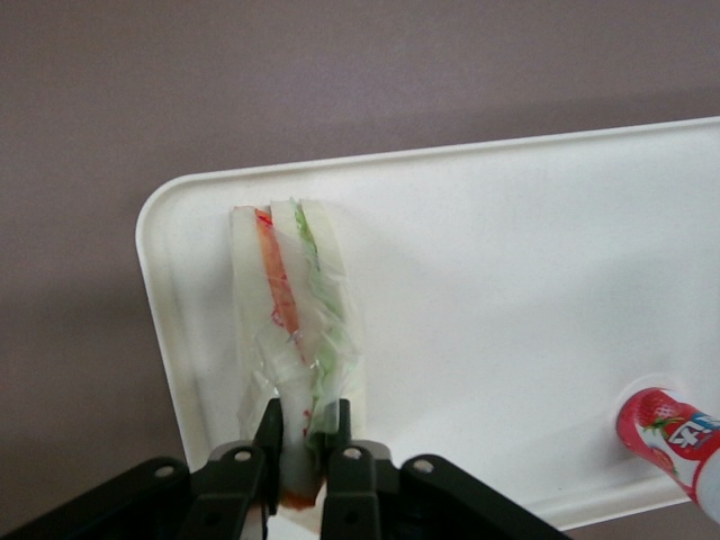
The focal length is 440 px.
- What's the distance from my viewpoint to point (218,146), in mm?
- About 229 millimetres
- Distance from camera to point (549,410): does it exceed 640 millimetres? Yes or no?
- No
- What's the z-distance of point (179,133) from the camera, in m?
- About 0.225 metres
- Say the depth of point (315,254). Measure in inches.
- About 7.8 inches
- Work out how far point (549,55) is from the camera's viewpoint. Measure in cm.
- About 24.5 centimetres
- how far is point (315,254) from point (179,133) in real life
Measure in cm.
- About 10.1 centimetres
